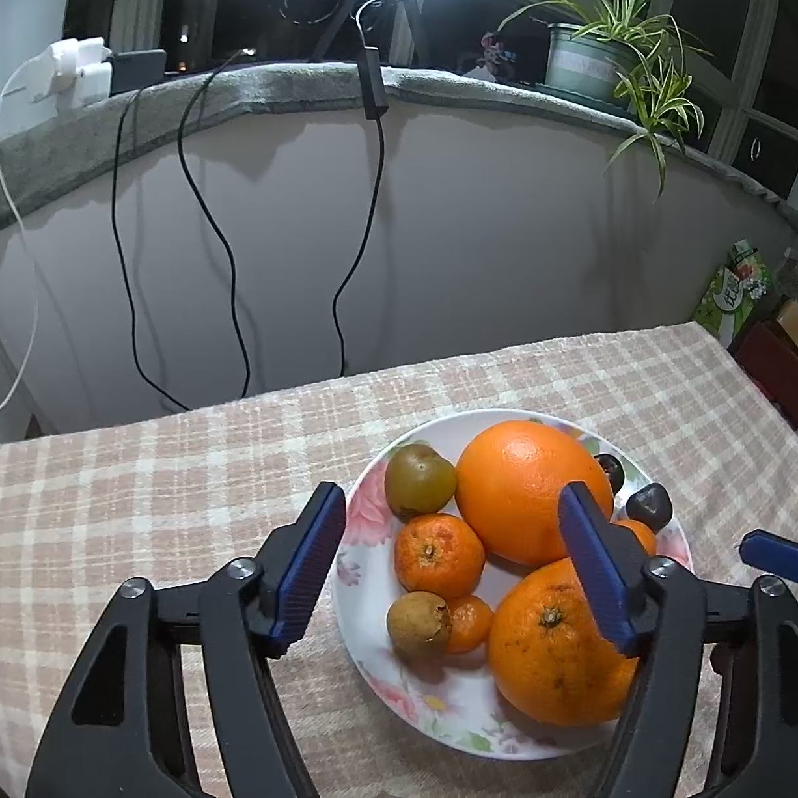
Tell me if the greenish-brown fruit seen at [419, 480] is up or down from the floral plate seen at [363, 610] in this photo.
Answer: up
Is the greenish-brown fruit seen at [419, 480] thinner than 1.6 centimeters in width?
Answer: No.
